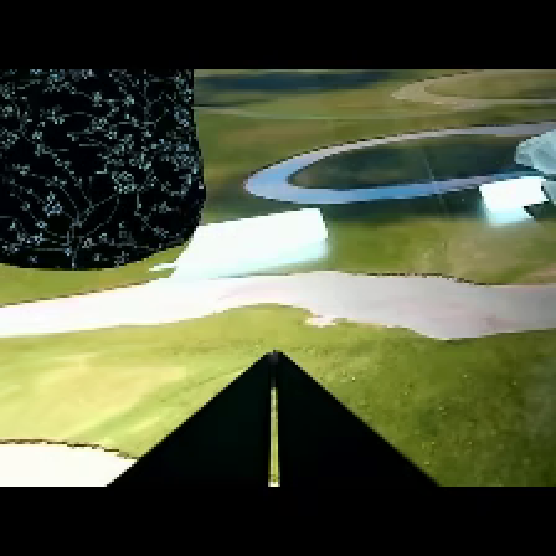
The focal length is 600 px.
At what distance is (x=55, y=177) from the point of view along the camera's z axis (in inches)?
18.78

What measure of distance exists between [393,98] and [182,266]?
31.4 cm

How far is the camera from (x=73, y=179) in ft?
1.568

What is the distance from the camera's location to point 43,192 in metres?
0.477

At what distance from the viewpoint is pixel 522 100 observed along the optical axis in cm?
69.0

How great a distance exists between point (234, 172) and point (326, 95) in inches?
5.79

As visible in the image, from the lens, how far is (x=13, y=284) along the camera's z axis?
47.6 centimetres

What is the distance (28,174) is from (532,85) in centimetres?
57.7

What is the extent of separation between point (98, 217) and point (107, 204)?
0.51 inches

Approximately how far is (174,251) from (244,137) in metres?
0.144

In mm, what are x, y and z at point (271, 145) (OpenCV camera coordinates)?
(12, -141, 588)

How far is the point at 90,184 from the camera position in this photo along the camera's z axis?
47.8 centimetres

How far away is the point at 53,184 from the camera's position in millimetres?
477

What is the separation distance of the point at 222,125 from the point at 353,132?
0.455 ft

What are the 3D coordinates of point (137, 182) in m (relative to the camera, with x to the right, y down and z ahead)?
(-0.098, -0.085, 0.483)

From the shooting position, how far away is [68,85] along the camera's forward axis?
0.482m

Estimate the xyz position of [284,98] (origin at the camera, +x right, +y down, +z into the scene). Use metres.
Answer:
(0.026, -0.195, 0.613)

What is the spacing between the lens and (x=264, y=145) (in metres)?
0.586
